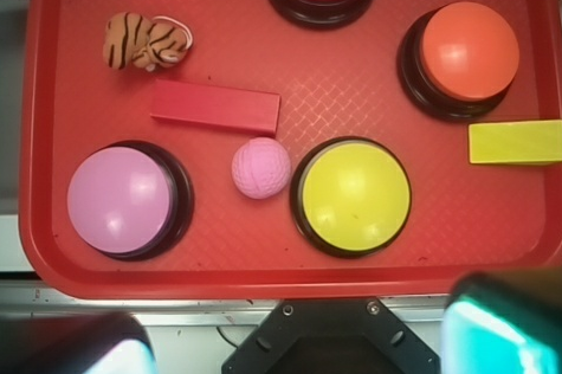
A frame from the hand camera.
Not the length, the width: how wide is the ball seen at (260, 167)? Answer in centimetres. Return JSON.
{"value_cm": 3.8}
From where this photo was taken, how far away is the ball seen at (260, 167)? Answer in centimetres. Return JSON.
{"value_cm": 24.9}
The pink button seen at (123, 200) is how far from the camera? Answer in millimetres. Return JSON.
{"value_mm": 252}
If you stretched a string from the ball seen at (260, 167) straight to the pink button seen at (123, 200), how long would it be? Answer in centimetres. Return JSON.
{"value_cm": 9.3}
